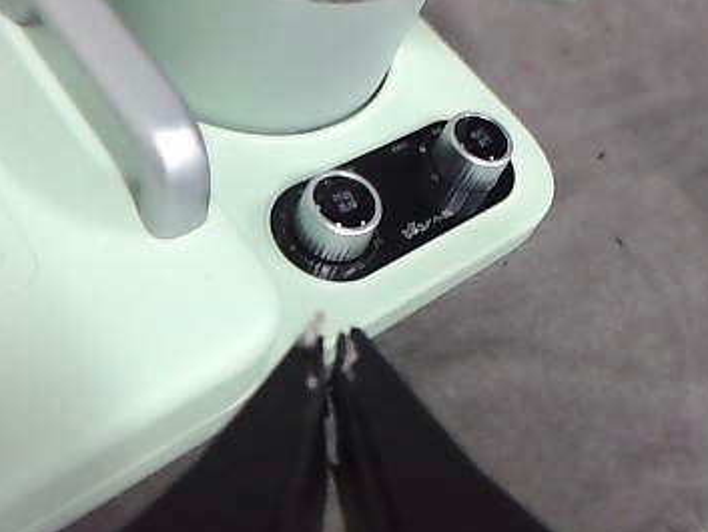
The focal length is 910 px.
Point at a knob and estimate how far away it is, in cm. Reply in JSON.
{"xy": [337, 211], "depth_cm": 36.4}
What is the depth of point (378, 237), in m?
0.38
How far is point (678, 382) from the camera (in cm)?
45.7
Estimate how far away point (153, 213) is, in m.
0.31
